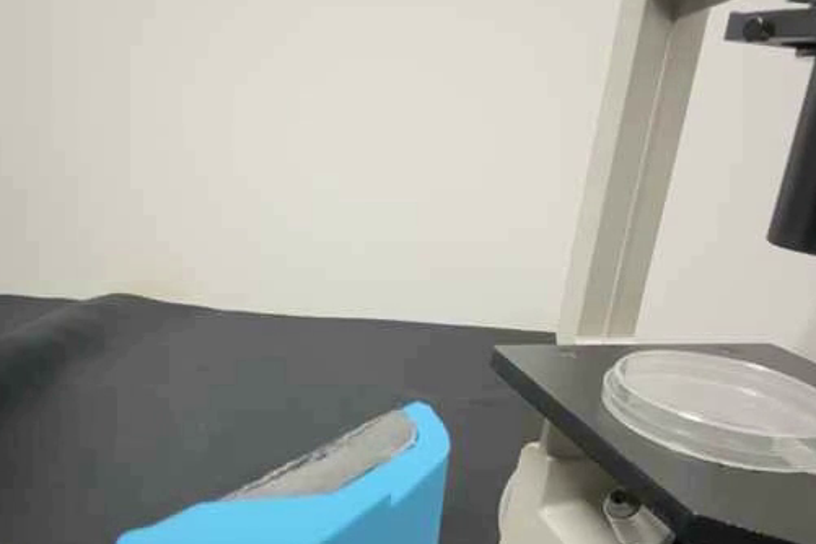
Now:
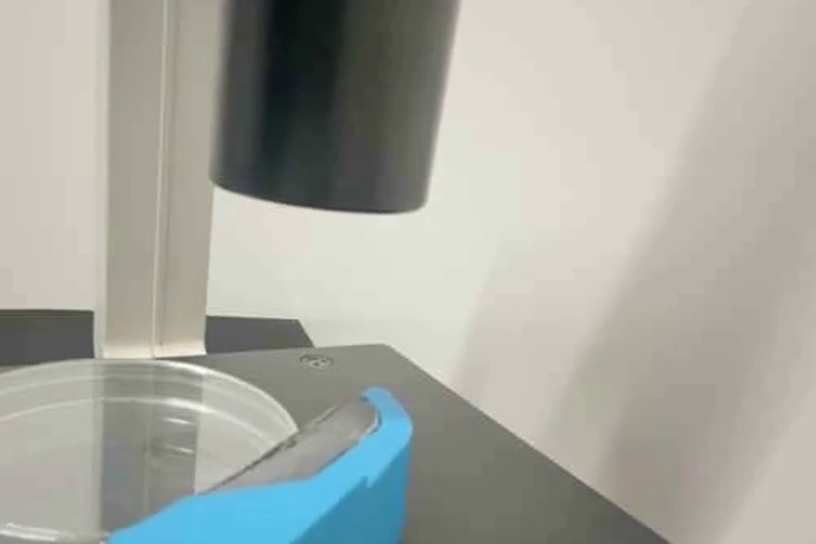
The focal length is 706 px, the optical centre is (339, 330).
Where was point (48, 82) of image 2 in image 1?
[424, 215]
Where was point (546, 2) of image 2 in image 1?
out of view
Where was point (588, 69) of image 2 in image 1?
out of view
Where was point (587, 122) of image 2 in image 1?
out of view
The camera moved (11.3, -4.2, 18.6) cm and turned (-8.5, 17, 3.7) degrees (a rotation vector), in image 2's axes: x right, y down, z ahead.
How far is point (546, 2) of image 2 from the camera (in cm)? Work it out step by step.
Same point in image 1: out of view, so can't triangulate
Estimated depth ≈ 42.5 cm
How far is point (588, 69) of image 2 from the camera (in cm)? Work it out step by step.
Same point in image 1: out of view, so can't triangulate
Estimated depth ≈ 40.5 cm
